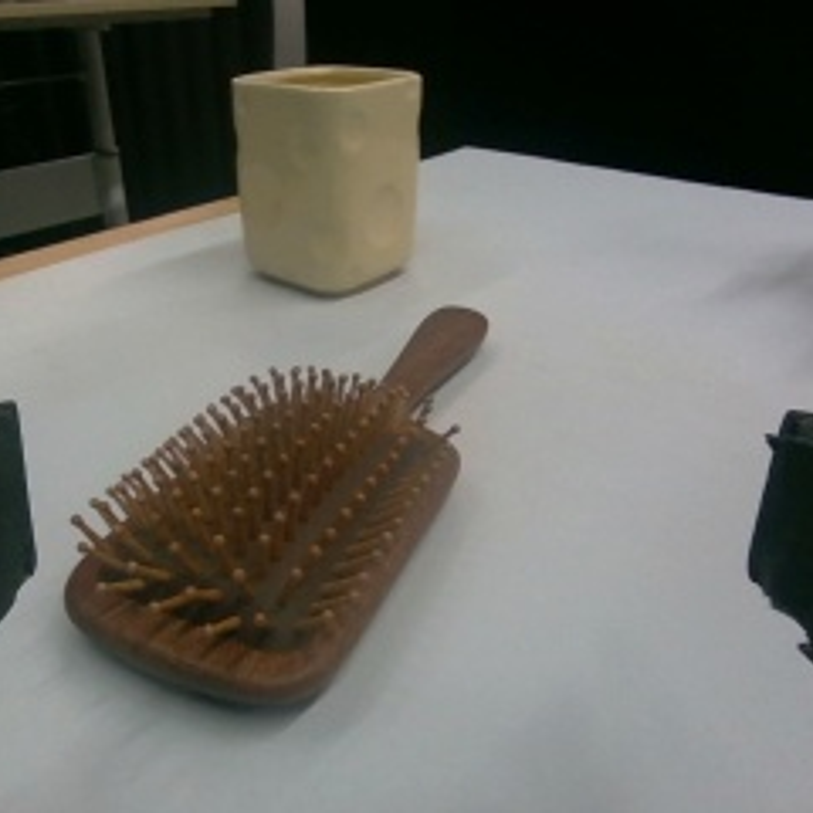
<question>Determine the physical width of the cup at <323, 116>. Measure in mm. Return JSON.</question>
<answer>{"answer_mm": 98}</answer>
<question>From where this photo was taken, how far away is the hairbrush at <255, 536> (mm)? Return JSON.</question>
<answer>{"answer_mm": 194}</answer>
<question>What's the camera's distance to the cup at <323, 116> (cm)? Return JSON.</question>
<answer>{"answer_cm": 36.0}</answer>
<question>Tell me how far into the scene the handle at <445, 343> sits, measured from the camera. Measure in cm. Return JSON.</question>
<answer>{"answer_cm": 32.6}</answer>
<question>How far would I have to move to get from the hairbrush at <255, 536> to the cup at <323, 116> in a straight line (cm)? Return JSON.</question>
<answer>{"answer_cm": 24.3}</answer>
